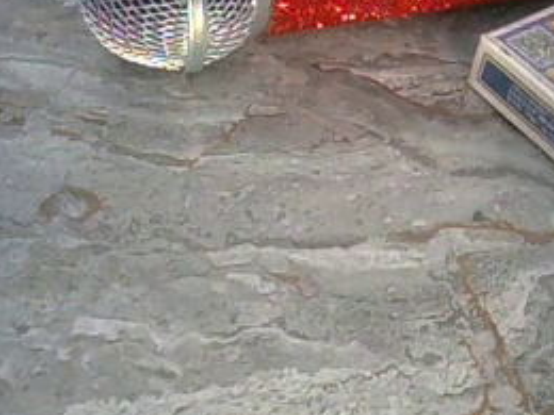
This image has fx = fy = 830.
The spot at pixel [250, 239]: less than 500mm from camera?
yes
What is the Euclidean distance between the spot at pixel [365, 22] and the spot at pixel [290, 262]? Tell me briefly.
Looks like 96mm.
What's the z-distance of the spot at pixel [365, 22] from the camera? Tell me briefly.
260mm, roughly.
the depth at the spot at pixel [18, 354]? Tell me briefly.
182mm or so.
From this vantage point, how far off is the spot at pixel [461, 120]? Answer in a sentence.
The depth is 235mm.
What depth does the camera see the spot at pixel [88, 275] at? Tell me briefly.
195mm from the camera.
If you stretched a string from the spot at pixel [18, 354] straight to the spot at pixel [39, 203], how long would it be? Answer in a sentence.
It comes to 42mm.
